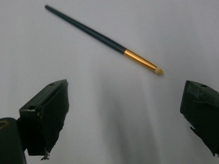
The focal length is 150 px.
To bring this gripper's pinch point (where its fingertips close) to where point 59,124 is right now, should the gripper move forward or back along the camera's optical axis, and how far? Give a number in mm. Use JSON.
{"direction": "back", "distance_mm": 30}

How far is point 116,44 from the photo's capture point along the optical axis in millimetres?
155

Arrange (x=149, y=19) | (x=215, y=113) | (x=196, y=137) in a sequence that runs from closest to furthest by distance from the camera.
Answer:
(x=215, y=113) → (x=196, y=137) → (x=149, y=19)

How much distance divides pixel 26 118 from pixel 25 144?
0.042 feet

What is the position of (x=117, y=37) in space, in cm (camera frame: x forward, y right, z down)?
(16.0, 0.9, -4.8)

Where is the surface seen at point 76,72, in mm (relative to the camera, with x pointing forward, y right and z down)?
(156, -35, -10)

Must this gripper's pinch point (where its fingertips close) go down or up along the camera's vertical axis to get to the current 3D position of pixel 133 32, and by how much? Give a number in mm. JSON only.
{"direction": "up", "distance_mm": 62}

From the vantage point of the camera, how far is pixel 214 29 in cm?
15.5

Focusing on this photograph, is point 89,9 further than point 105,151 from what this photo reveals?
Yes

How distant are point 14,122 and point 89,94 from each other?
8.9 centimetres

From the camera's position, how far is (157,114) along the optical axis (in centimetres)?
14.2

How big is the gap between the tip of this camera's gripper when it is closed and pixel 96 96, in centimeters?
4.4

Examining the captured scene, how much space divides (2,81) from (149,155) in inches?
6.66

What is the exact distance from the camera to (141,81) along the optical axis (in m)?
0.149

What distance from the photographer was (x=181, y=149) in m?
0.135

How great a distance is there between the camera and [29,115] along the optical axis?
0.062 metres

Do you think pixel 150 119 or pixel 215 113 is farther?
pixel 150 119

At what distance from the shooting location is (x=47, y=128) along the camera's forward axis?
69mm

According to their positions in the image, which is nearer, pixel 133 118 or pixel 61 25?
pixel 133 118

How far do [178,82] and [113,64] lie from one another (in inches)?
2.66

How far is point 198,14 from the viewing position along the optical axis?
6.26 inches

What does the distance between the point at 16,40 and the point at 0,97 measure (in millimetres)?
65

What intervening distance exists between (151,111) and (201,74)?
6.2 centimetres

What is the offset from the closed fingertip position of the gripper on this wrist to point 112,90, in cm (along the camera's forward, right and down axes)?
(3.7, -0.6, 0.0)

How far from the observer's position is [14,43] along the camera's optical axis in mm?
167

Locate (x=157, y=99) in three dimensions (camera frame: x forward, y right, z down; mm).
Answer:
(145, 47, 18)

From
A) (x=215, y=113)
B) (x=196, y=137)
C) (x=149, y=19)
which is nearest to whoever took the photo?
(x=215, y=113)
